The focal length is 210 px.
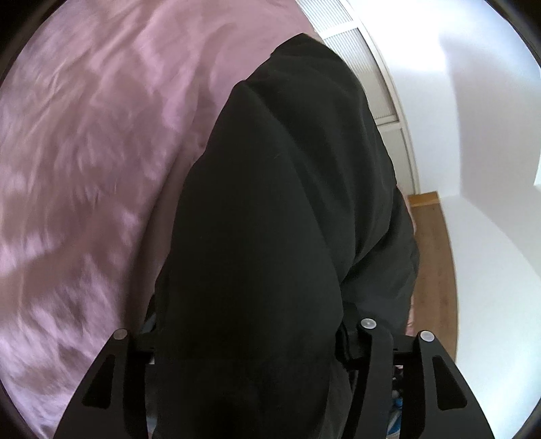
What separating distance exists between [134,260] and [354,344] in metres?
0.158

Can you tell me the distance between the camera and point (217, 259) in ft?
0.220

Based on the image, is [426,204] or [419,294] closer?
[419,294]

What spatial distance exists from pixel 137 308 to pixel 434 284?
152.1 cm

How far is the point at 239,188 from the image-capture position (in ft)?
0.240

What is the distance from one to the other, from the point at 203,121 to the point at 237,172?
18.5 centimetres

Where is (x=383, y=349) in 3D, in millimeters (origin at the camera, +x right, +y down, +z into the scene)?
(40, 43, 58)

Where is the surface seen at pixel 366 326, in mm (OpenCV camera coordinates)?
(38, 40, 73)

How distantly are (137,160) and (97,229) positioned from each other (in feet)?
0.226

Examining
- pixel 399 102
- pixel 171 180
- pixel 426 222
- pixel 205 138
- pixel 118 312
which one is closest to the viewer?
pixel 118 312

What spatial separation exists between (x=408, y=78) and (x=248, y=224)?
58.22 inches

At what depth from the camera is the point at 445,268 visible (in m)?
1.047

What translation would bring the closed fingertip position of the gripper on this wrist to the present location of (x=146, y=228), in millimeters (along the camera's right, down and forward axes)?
(-105, -36, 20)

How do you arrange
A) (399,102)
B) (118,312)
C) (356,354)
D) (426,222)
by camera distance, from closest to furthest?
(356,354), (118,312), (399,102), (426,222)

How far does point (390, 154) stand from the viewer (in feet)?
4.385

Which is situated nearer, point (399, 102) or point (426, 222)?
point (399, 102)

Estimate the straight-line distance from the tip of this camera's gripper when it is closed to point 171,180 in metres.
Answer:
0.132

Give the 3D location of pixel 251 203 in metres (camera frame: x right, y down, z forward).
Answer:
(-0.007, -0.009, 0.072)

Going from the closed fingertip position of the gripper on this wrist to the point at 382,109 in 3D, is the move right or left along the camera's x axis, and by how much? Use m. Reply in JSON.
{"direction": "right", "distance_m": 0.733}

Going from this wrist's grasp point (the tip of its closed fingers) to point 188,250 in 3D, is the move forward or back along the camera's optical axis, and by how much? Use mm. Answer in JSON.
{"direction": "back", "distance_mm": 59}

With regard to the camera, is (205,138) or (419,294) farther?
(419,294)

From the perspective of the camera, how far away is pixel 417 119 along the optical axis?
102.6 cm

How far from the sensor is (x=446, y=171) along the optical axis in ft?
3.964

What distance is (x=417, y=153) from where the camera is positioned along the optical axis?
4.036ft

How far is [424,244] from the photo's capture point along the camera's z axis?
1.235 m

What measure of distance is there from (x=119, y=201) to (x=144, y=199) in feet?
0.077

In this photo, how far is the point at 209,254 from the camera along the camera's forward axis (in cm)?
6.8
